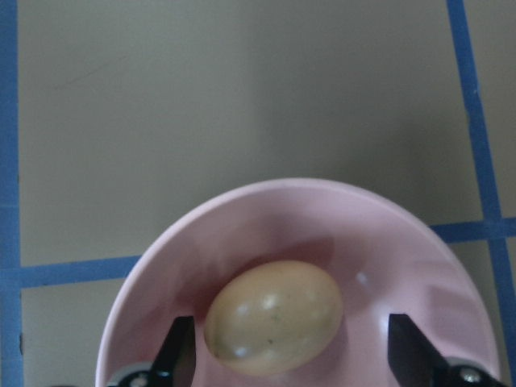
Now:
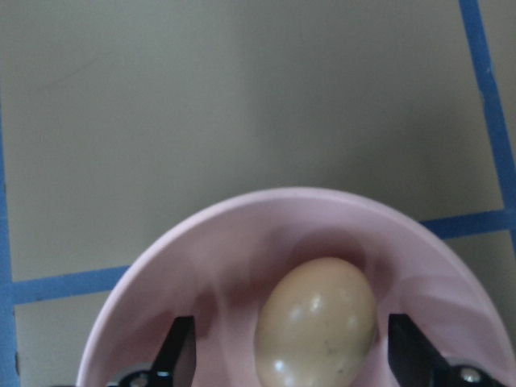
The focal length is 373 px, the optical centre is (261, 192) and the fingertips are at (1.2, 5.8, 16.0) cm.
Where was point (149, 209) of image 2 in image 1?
[154, 203]
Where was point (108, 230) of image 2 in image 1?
[114, 222]
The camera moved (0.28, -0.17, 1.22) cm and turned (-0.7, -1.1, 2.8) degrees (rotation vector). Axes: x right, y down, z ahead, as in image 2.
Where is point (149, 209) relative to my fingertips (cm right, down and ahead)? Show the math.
Match in image 1: (154, 203)
Lens distortion: small
Corrected for the turn = (154, 203) rotated by (0.7, 1.1, -2.8) degrees = (162, 203)
Shift in x = 162 − 149 = 13 px
Pixels from centre = 162 − 261 = -99 px
Depth = (focal length × move right − pixels from centre × move ahead) ÷ shift = (373 × 0.28 − (-99) × 1.22) ÷ 13 = (104.44 − (-120.78)) ÷ 13 = 225.22 ÷ 13 = 17.3 cm
Right of the camera = (x − centre x) × depth ÷ focal length = (149 − 261) × 17.3 ÷ 373 = -5.2 cm
Down from the camera = (y − centre y) × depth ÷ focal length = (209 − 192) × 17.3 ÷ 373 = 0.8 cm
From the fingertips = (right, down, depth) − fingertips = (-5.2, 0.8, 17.3) − (1.2, 5.8, 16.0) = (-6.4, -5.0, 1.3) cm
Would the fingertips close on that exact spot? no
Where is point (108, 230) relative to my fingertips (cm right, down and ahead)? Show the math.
Match in image 1: (114, 222)
Lens distortion: small
Corrected for the turn = (114, 222) rotated by (0.7, 1.1, -2.8) degrees = (124, 224)
Shift in x = 124 − 108 = 16 px
Pixels from centre = 124 − 261 = -137 px
Depth = (focal length × move right − pixels from centre × move ahead) ÷ shift = (373 × 0.28 − (-137) × 1.22) ÷ 16 = (104.44 − (-167.14)) ÷ 16 = 271.58 ÷ 16 = 17.0 cm
Right of the camera = (x − centre x) × depth ÷ focal length = (108 − 261) × 17.0 ÷ 373 = -7.0 cm
Down from the camera = (y − centre y) × depth ÷ focal length = (230 − 192) × 17.0 ÷ 373 = 1.7 cm
From the fingertips = (right, down, depth) − fingertips = (-7.0, 1.7, 17.0) − (1.2, 5.8, 16.0) = (-8.2, -4.1, 1.0) cm
Would the fingertips close on that exact spot? no
